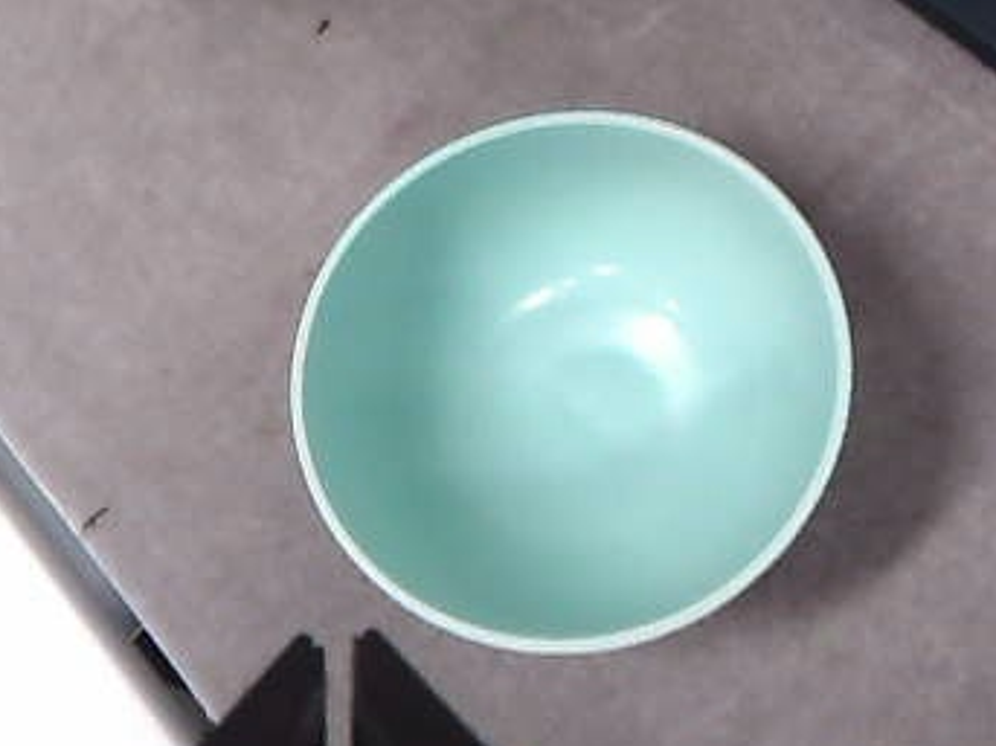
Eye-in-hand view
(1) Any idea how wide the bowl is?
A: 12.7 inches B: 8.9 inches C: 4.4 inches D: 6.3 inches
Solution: C
